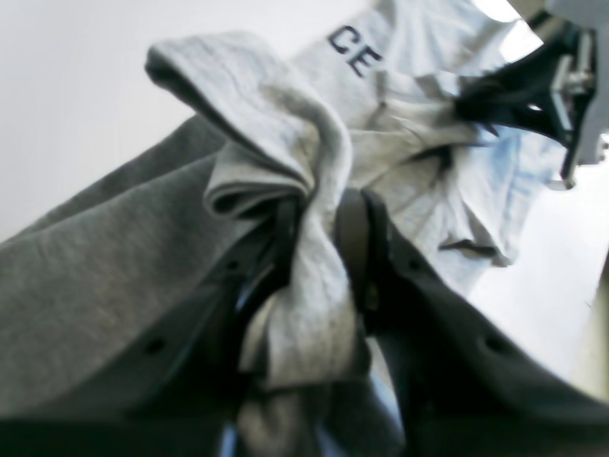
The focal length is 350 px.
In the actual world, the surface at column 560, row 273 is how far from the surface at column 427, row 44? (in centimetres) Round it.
The distance is about 24 centimetres.
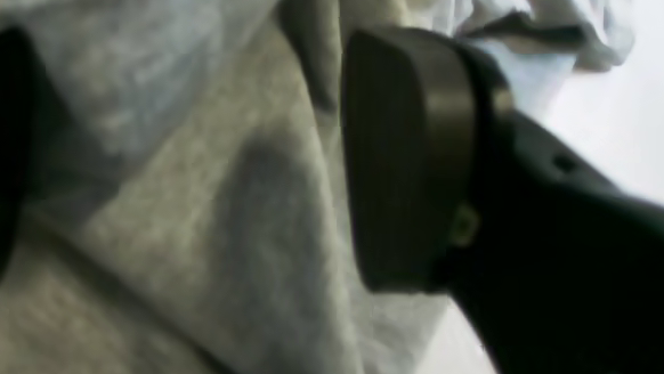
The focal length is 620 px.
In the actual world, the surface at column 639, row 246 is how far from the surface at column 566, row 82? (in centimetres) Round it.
The distance is about 17 centimetres.
